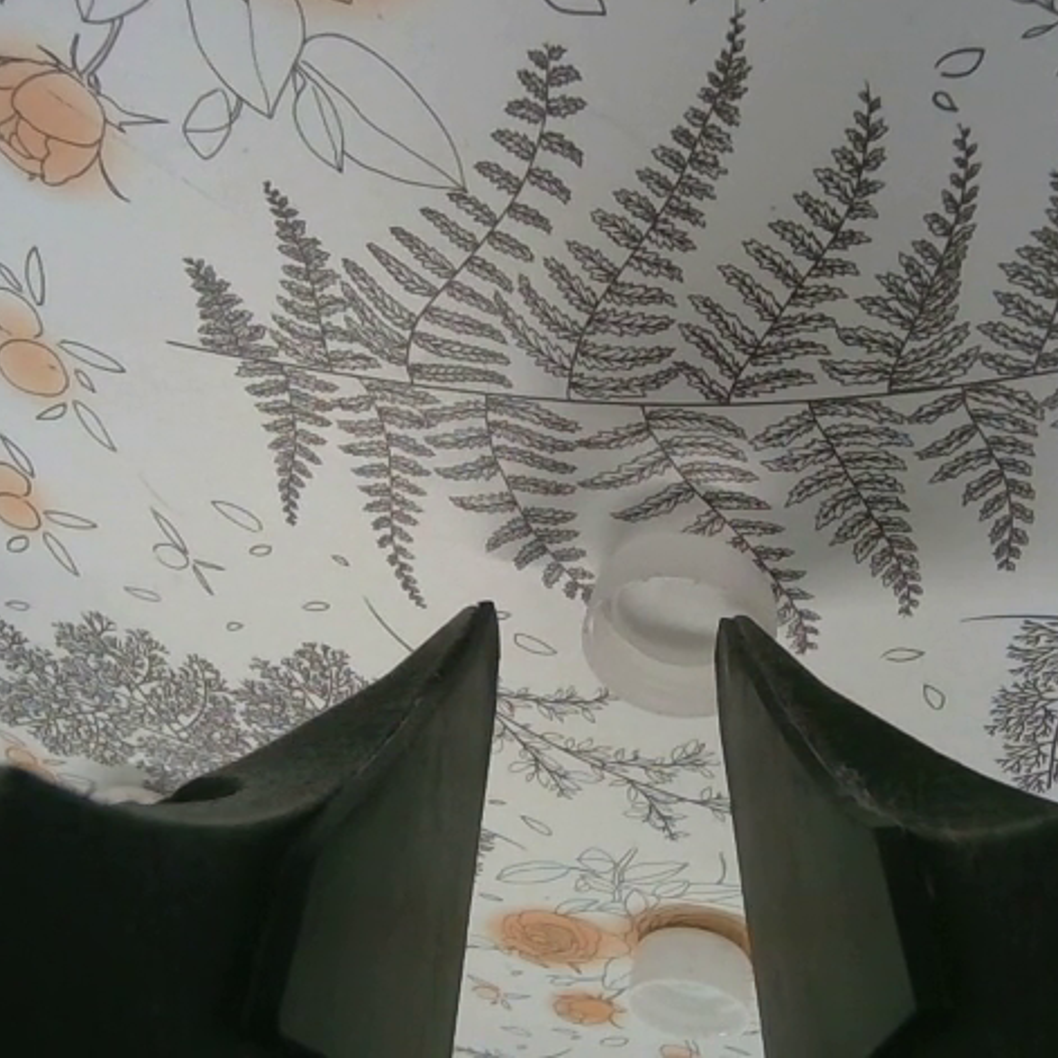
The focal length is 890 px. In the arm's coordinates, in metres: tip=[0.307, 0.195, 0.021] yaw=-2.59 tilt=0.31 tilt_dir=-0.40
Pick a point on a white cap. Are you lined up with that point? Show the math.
White cap: pixel (668, 616)
Where the gripper would land: (616, 591)
Offset right in the image: about 0.009 m
Offset up in the image: about -0.006 m
Image right, in the arm's axes = (cos(yaw), sin(yaw)) = (cos(-2.59), sin(-2.59)) = (-0.852, -0.524)
Image up, in the arm's axes = (-sin(yaw), cos(yaw)) = (0.524, -0.852)
Move = offset right * image right + offset up * image up = 0.009 * (-0.852, -0.524) + (-0.006) * (0.524, -0.852) = (-0.011, 0.000) m
Goal = tip + move = (0.307, 0.195) + (-0.011, 0.000) = (0.296, 0.195) m
Length of the move = sqrt((-0.011)^2 + 0.000^2) = 0.011 m
Lined up (within 0.02 m)? 0.011 < 0.02, so yes
